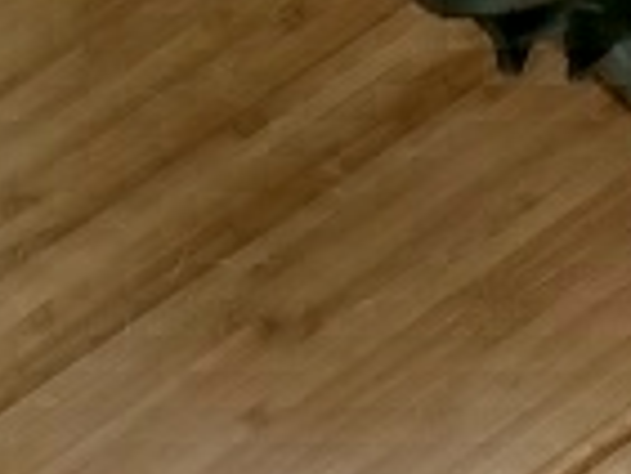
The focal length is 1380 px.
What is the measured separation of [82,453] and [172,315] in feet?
0.170

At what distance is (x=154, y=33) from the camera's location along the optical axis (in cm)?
46.1

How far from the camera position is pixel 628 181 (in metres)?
0.444

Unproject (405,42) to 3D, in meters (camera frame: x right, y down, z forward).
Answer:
(0.029, -0.064, 0.455)

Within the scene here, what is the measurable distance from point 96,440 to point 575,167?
0.176m

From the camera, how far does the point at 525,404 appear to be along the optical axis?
431 millimetres

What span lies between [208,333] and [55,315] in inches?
1.94

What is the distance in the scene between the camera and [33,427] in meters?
0.433

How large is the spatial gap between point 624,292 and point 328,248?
95mm

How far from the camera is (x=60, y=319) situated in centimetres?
44.0

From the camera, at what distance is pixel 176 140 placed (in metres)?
0.451

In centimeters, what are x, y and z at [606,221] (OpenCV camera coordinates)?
(9.3, -0.5, 44.2)

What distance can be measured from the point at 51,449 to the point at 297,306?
3.53 inches

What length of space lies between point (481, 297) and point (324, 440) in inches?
2.65

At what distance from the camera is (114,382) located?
1.427 feet

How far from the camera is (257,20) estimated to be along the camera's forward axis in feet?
1.508

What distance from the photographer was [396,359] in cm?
43.4

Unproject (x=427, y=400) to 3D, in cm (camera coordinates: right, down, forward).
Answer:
(3.5, 5.1, 43.2)
